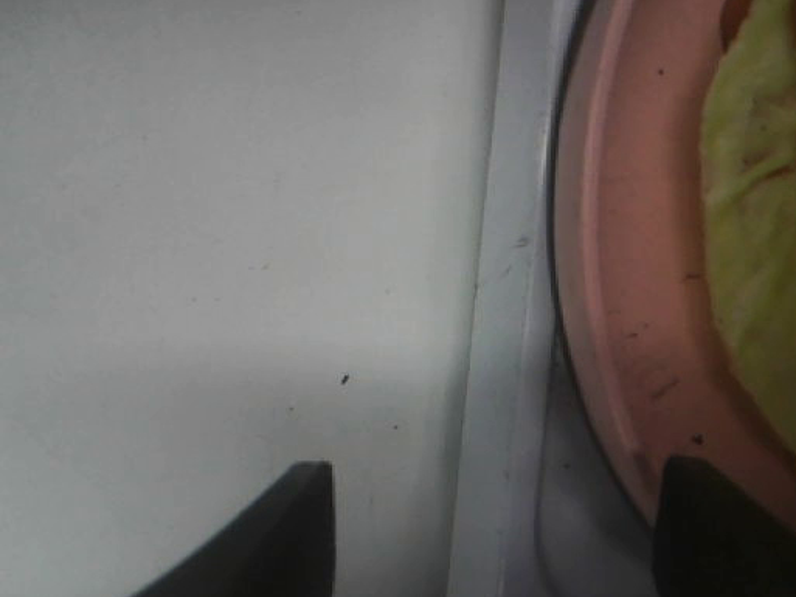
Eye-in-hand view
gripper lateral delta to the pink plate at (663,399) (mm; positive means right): 39
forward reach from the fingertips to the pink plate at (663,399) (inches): 2.2
